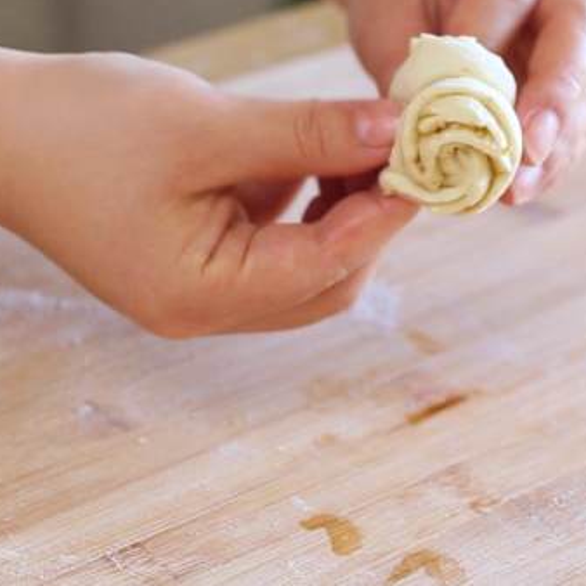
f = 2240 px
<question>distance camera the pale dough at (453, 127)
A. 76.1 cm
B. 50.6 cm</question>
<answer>A. 76.1 cm</answer>
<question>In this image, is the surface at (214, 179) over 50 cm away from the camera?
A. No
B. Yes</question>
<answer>B. Yes</answer>
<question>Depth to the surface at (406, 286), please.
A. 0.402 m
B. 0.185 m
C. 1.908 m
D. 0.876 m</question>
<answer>D. 0.876 m</answer>
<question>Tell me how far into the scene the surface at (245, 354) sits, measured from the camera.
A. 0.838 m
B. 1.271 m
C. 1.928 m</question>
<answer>A. 0.838 m</answer>
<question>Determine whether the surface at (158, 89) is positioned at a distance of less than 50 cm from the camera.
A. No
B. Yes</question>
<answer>A. No</answer>
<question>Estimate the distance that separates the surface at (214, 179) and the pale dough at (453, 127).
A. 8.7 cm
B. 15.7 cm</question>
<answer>A. 8.7 cm</answer>
